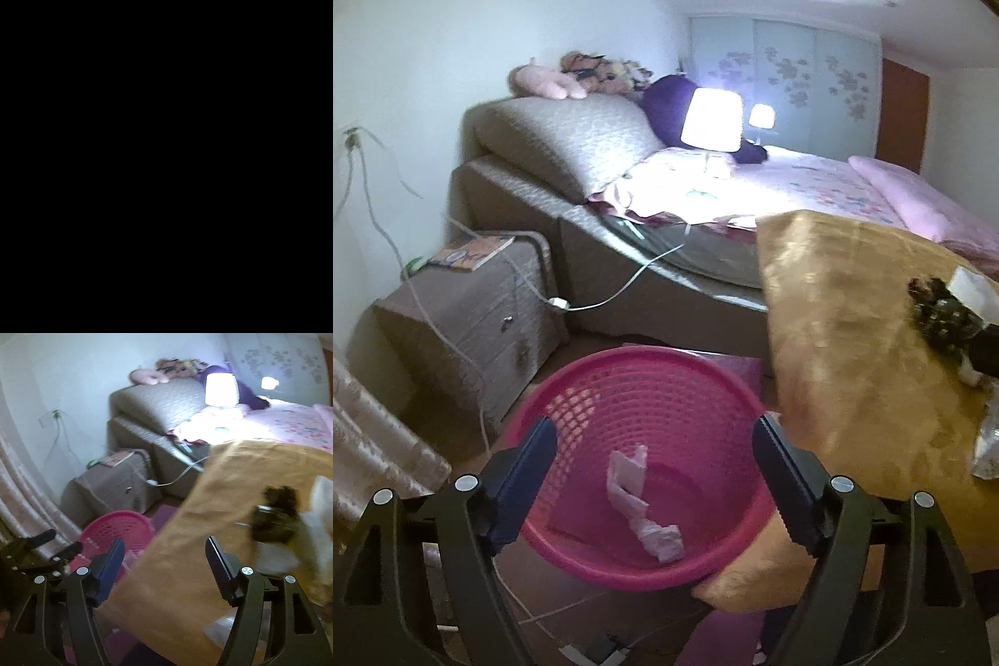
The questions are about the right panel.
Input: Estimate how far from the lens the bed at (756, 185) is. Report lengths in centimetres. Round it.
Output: 107 centimetres
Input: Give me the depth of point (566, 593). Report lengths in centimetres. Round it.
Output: 50 centimetres
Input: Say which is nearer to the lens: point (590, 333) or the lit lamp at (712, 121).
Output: The lit lamp at (712, 121)
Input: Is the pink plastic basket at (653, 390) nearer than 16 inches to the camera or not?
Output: Yes
